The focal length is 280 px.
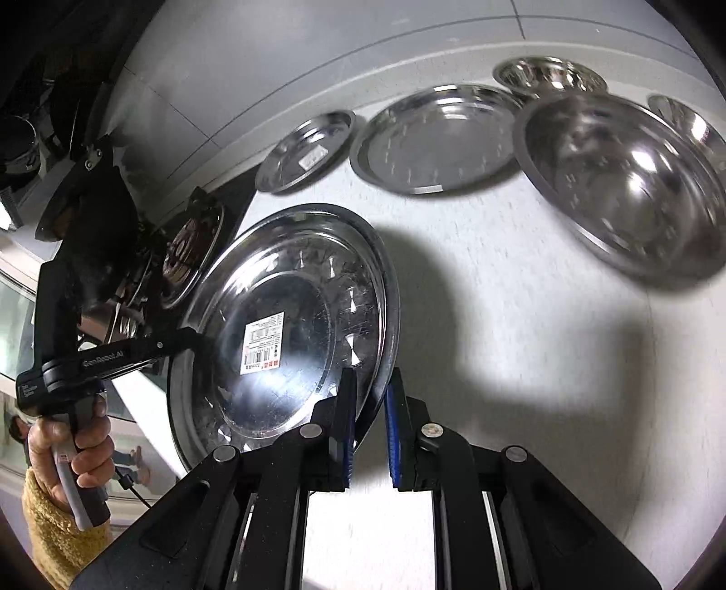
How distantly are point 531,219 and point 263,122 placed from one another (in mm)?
470

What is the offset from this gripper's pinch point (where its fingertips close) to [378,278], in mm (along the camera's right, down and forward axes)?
(6, -51, 10)

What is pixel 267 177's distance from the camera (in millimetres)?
372

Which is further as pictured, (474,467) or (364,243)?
(364,243)

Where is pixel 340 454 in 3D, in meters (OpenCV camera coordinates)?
(-0.006, 0.041, 0.071)

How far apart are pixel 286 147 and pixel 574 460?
50.3cm

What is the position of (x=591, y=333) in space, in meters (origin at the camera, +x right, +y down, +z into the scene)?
(0.132, 0.016, 0.121)

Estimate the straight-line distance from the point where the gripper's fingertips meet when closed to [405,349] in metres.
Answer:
0.055

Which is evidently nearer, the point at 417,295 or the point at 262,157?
the point at 417,295

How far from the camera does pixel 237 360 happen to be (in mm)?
188

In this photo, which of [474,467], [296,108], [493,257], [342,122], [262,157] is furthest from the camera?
[262,157]

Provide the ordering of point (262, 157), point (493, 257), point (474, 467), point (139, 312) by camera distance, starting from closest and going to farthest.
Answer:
point (474, 467)
point (493, 257)
point (262, 157)
point (139, 312)

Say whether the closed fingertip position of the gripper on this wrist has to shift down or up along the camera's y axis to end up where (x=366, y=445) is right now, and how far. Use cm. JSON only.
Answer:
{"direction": "down", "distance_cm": 5.2}

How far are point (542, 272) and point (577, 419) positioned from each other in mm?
92

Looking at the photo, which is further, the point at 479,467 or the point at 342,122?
the point at 342,122

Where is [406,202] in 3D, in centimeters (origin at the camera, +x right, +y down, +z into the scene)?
(3.7, -8.9, 22.5)

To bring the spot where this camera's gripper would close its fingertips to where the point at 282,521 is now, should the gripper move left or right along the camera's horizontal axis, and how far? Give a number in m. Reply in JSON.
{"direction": "left", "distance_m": 0.018}

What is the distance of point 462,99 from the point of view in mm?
248

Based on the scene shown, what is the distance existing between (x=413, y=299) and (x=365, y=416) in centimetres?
9.9

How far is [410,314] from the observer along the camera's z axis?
18.4 cm

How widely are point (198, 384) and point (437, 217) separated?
23.5 centimetres

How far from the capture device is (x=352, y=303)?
0.516ft

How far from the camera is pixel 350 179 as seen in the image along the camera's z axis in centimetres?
27.6

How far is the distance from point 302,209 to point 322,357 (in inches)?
4.25

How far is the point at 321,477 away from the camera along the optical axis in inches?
2.54

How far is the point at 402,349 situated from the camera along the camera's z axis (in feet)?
0.581

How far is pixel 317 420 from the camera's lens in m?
0.087
